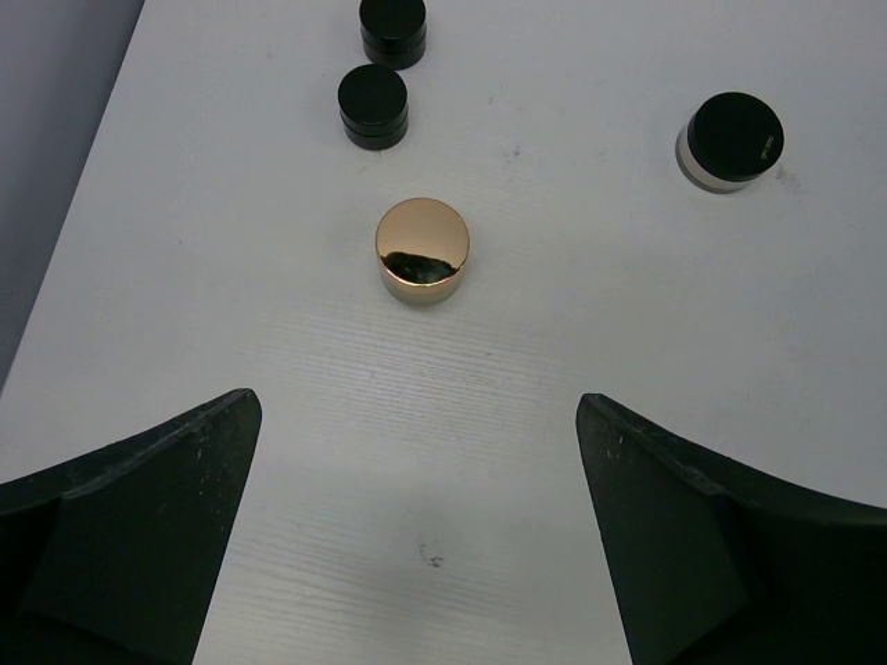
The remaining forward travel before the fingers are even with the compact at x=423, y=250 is 6.1 in.
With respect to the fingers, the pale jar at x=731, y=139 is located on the right.
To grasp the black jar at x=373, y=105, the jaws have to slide left.
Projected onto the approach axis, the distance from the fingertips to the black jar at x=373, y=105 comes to 9.9 in.
